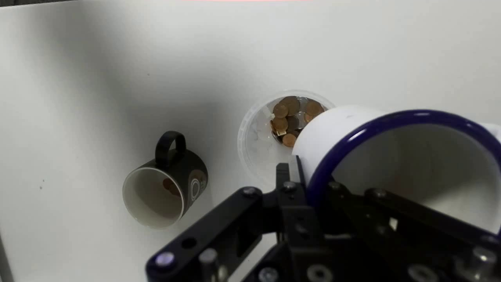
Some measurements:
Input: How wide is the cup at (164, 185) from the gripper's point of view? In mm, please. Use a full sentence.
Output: The cup at (164, 185) measures 81 mm across.
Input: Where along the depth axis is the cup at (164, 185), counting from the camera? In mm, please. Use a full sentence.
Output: Relative to the camera, the cup at (164, 185) sits at a depth of 436 mm.
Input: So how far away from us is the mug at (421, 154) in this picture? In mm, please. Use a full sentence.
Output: The mug at (421, 154) lies at roughly 175 mm from the camera.
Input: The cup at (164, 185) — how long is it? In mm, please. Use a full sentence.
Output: Tip to tip, the cup at (164, 185) measures about 121 mm.
